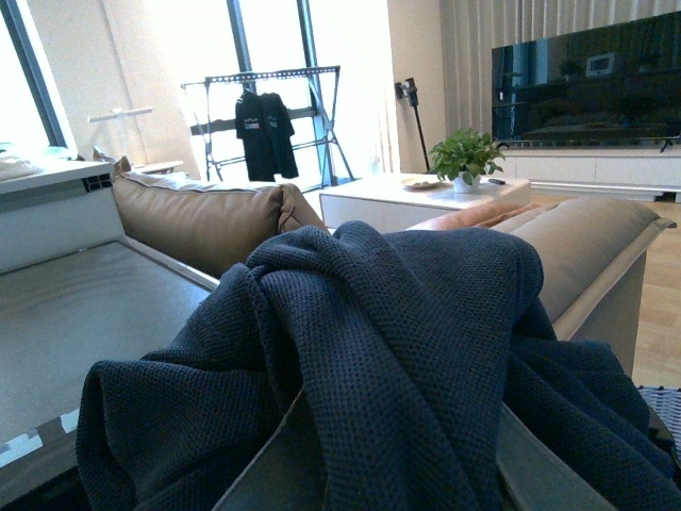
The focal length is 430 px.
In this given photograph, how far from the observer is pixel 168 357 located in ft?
0.30

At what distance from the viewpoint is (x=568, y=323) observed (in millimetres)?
661

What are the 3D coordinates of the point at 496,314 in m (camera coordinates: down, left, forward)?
(0.010, -0.030, 0.080)

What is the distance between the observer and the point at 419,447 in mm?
60

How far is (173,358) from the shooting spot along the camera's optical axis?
92 millimetres

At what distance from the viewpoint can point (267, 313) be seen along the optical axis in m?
0.08

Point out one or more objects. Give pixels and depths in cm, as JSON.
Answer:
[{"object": "sofa", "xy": [201, 219], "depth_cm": 77.0}, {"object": "clothes", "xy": [404, 319], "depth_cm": 7.1}]

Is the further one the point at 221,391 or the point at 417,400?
the point at 221,391

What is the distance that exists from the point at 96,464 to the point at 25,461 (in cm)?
17.1

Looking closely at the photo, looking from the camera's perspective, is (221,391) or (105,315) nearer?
(221,391)

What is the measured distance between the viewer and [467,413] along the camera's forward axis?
6.4 centimetres

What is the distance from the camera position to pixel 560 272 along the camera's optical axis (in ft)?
2.29

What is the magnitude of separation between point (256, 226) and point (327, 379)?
2.088 ft

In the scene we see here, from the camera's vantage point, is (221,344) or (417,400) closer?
(417,400)

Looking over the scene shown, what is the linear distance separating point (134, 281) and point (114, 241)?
9.02 inches

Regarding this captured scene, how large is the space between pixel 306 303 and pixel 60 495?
21.2 centimetres

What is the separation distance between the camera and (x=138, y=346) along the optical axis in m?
0.34

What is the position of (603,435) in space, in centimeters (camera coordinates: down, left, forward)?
(3.5, -5.3, 8.4)
